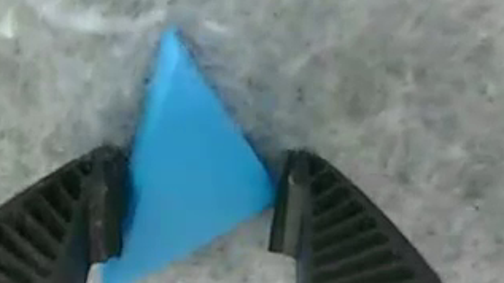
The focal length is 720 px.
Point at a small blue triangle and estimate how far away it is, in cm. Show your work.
Position in the image: (185, 137)
Endpoints: (130, 159), (272, 193)
Span in pixels = sqrt((272 - 130)^2 + (193 - 159)^2) = 146 px
Actual span ≈ 2.3 cm
Distance from the camera = focal length * actual span / span in pixels = 720 * 2.3 / 146 = 11.3 cm
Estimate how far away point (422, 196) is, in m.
0.121
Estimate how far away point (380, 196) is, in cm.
12.1
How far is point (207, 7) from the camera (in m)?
0.109
